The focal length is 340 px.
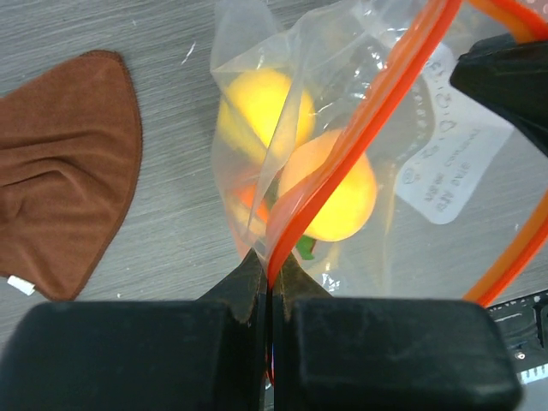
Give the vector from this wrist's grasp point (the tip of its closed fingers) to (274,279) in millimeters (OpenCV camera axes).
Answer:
(2, 4, -52)

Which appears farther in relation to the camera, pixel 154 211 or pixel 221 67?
pixel 154 211

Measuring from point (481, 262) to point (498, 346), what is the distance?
1.463 ft

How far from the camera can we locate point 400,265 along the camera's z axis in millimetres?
399

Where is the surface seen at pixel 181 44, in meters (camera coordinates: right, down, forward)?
(-0.089, -0.158, 0.323)

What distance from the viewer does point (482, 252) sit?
40.5 cm

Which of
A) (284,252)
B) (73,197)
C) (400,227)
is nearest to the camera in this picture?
(284,252)

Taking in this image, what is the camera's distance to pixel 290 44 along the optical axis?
32.6 cm

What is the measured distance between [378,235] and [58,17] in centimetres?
39.0

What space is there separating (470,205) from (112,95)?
406mm

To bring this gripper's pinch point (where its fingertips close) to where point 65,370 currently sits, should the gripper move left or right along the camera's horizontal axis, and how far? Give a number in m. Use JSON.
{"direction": "left", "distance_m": 0.017}

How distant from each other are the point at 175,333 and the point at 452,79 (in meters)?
0.14

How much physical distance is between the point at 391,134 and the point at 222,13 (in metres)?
0.21

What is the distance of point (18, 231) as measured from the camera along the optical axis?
343mm

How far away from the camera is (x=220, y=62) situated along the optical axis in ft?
1.07

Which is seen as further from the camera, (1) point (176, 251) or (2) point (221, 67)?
(1) point (176, 251)

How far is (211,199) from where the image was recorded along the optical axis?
35.9cm

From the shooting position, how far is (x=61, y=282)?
36.1 centimetres

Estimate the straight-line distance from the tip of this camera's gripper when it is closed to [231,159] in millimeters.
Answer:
214

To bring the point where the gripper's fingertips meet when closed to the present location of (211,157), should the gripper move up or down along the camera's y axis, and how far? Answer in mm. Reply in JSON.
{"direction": "up", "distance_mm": 69}

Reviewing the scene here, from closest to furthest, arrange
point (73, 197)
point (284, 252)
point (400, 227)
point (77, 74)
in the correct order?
point (284, 252) < point (77, 74) < point (73, 197) < point (400, 227)

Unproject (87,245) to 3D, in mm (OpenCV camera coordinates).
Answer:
(-198, 41, 355)

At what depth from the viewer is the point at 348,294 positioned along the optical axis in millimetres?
400

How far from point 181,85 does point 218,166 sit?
0.09 meters

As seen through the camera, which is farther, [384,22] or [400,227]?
[400,227]

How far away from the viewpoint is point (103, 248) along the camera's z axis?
0.36m

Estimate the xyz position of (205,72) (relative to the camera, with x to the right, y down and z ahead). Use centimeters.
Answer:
(-6.8, -13.3, 33.0)
